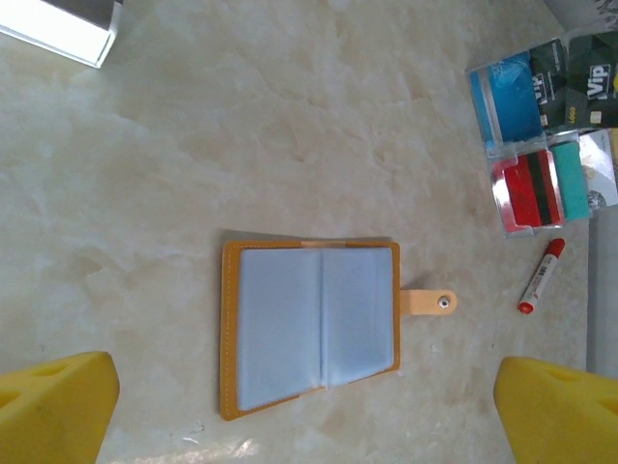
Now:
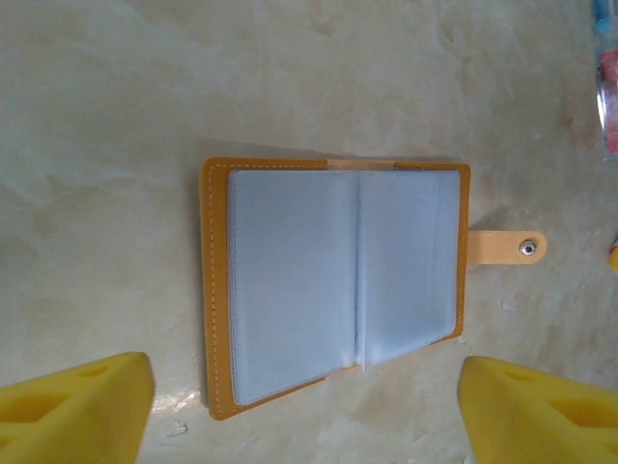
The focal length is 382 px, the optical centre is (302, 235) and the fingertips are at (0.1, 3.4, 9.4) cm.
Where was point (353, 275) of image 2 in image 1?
[319, 321]
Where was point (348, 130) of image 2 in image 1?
[314, 221]
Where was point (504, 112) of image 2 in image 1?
[423, 205]
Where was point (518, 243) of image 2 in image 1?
[436, 298]
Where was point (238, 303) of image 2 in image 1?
[242, 337]
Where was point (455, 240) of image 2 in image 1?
[390, 297]
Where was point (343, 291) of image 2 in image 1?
[311, 332]
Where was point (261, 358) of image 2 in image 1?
[256, 377]
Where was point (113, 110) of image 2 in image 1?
[173, 213]
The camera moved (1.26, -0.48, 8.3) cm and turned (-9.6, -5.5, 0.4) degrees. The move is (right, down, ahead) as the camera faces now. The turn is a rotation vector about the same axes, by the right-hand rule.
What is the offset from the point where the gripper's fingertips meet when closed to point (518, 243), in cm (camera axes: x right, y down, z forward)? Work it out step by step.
Same point in image 1: (436, 298)
Lens distortion: small
Corrected for the turn = (436, 298) rotated by (9.6, 5.5, -0.4) degrees = (477, 233)
Disparity in x = 477 - 518 = -41 px
Pixels from centre = 477 - 302 = 175 px
Depth = (focal length * move right - pixels from centre * move ahead) / disparity = (382 * 1.26 - 175 * 8.3) / (-41) = (481.32 - 1452.5) / (-41) = -971.18 / (-41) = 23.7 cm
Right of the camera ≈ 13.6 cm
Down from the camera ≈ 0.5 cm
From the fingertips = (right, down, depth) - fingertips = (13.6, 0.5, 23.7) - (0.1, 3.4, 9.4) = (13.5, -2.9, 14.3) cm
Between the fingers? no
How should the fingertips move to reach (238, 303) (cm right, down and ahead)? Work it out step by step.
Same point in image 1: (242, 337)
Lens distortion: small
Corrected for the turn = (242, 337) rotated by (9.6, 5.5, -0.4) degrees = (281, 270)
Disparity in x = 281 - 238 = 43 px
Pixels from centre = 281 - 302 = -21 px
Depth = (focal length * move right - pixels from centre * move ahead) / disparity = (382 * 1.26 - (-21) * 8.3) / 43 = (481.32 - (-174.3)) / 43 = 655.62 / 43 = 15.2 cm
Right of the camera = (x - centre x) * depth / focal length = (238 - 302) * 15.2 / 382 = -2.5 cm
Down from the camera = (y - centre y) * depth / focal length = (303 - 235) * 15.2 / 382 = 2.7 cm
From the fingertips = (right, down, depth) - fingertips = (-2.5, 2.7, 15.2) - (0.1, 3.4, 9.4) = (-2.6, -0.7, 5.8) cm
Between the fingers? no
